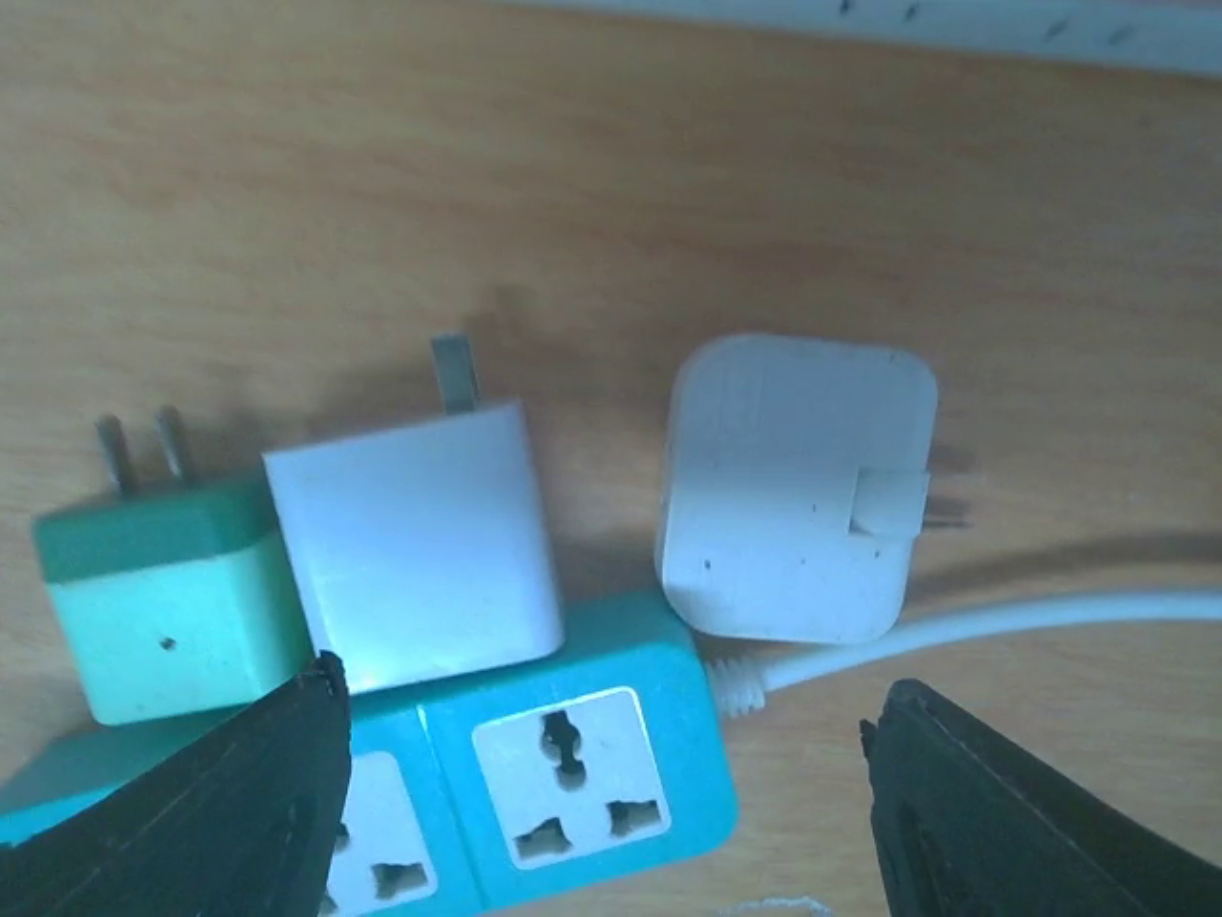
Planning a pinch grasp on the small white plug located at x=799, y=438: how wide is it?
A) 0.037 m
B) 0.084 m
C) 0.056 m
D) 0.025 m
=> C) 0.056 m
